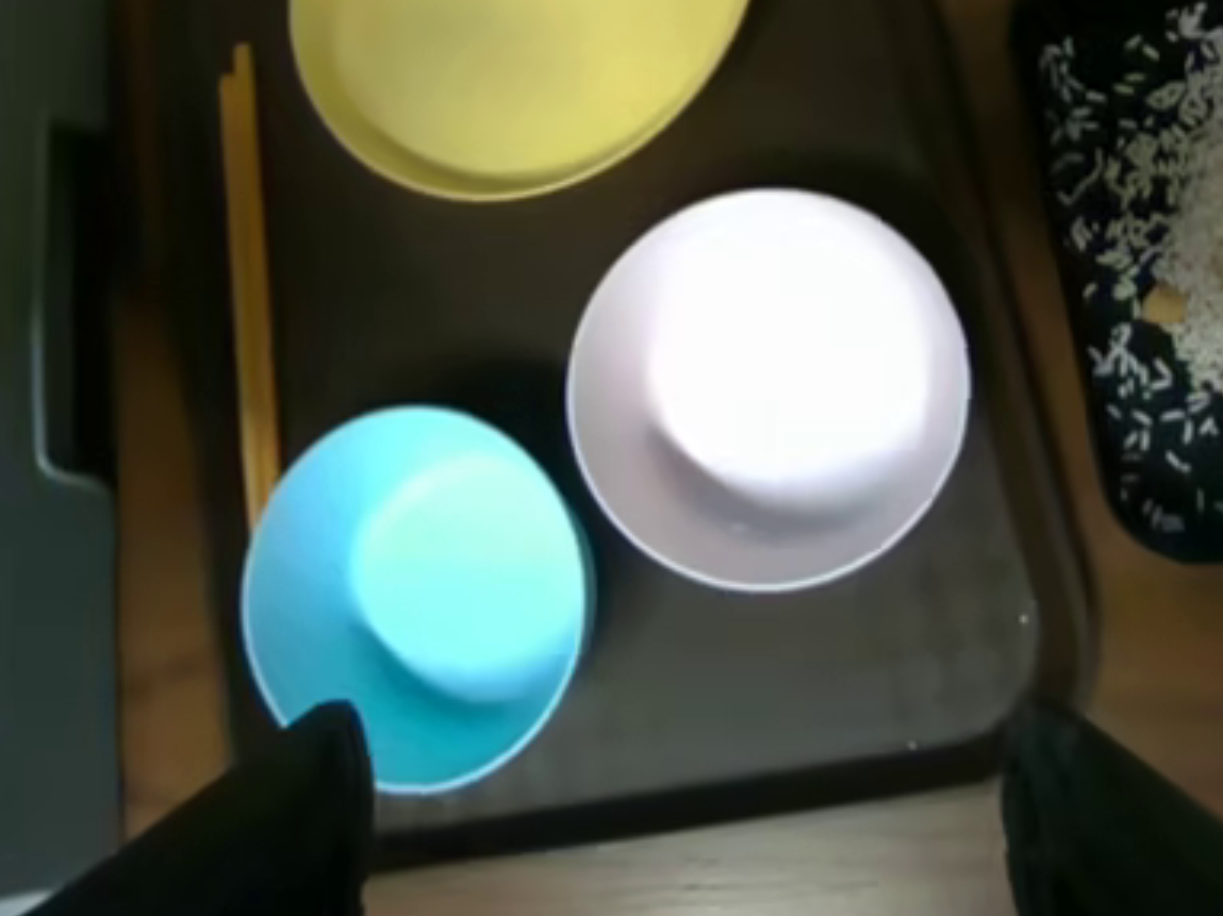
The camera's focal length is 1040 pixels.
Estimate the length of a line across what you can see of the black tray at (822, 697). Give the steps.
Real span ~ 30.7 cm
Edges: (189, 380), (981, 258)
Span in the image = sqrt((981 - 189)**2 + (380 - 258)**2) = 801 px
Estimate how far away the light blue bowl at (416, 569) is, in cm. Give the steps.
Real span ~ 11.6 cm
Edges: (273, 497), (561, 693)
Span in the image = sqrt((561 - 273)**2 + (693 - 497)**2) = 348 px
Distance from the camera = focal length * real span / span in the image = 1040 * 11.6 / 348 = 34.7 cm
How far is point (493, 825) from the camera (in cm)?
36.1
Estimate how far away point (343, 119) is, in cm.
39.9
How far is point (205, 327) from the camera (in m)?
0.417
